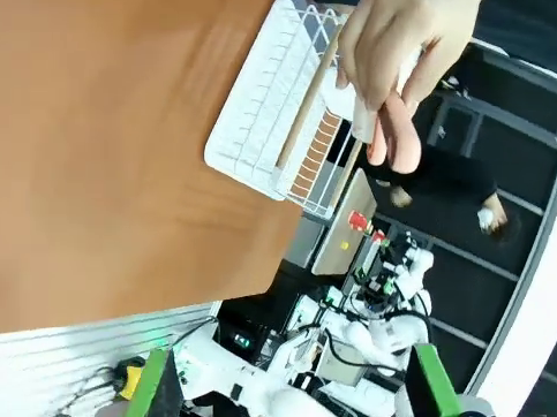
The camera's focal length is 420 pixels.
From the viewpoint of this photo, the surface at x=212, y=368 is 40 inches away.
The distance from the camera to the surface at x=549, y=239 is 154 inches.
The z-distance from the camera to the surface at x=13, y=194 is 14 inches.
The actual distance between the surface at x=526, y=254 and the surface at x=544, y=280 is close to 15 inches.
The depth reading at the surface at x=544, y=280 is 153 inches.
